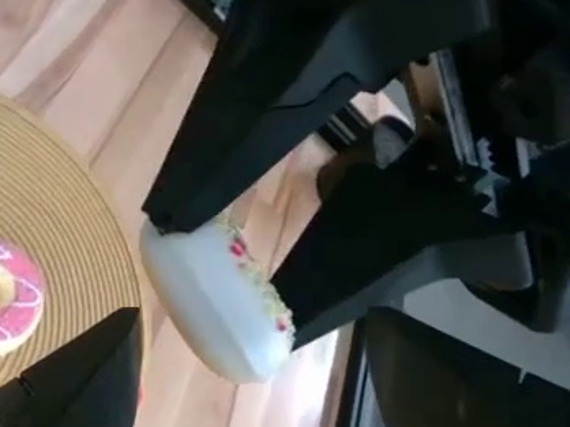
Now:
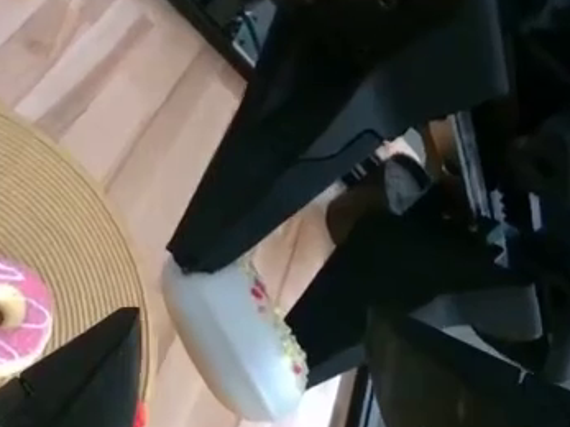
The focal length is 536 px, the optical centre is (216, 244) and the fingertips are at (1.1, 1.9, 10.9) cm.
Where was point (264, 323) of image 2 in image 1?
[246, 281]
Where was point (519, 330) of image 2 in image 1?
[509, 280]
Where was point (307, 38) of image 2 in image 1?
out of view
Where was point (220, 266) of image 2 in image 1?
[198, 225]
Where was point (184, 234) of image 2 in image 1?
[158, 192]
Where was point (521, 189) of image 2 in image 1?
[507, 134]
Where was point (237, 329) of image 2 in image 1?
[218, 289]
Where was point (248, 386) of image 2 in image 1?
[234, 348]
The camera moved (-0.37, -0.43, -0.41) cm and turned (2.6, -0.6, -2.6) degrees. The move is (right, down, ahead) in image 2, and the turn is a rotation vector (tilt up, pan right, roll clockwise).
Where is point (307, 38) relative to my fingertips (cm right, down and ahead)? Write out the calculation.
Same point in image 1: out of view, so can't triangulate
Estimated depth ≈ 11.7 cm
Right of the camera = (x - centre x) × depth / focal length = (307 - 216) × 11.7 / 536 = 2.0 cm
Down from the camera = (y - centre y) × depth / focal length = (38 - 244) × 11.7 / 536 = -4.5 cm
From the fingertips = (right, down, depth) - fingertips = (2.0, -4.5, 11.7) - (1.1, 1.9, 10.9) = (0.9, -6.4, 0.8) cm
Is that point where the fingertips would close? no
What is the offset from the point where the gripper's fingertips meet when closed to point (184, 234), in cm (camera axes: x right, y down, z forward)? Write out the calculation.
Same point in image 1: (158, 192)
Lens distortion: small
Corrected for the turn = (158, 192) rotated by (-2.6, 0.6, 2.6) degrees = (166, 214)
Disparity in y = 214 - 234 = -20 px
Pixels from centre = 214 - 244 = -30 px
Depth = (focal length × move down - pixels from centre × move ahead) / disparity = (536 × (-0.43) - (-30) × (-0.41)) / (-20) = (-230.48 - 12.3) / (-20) = -242.78 / (-20) = 12.1 cm
Right of the camera = (x - centre x) × depth / focal length = (184 - 216) × 12.1 / 536 = -0.7 cm
Down from the camera = (y - centre y) × depth / focal length = (234 - 244) × 12.1 / 536 = -0.2 cm
From the fingertips = (right, down, depth) - fingertips = (-0.7, -0.2, 12.1) - (1.1, 1.9, 10.9) = (-1.8, -2.1, 1.2) cm
Is that point where the fingertips would close? no
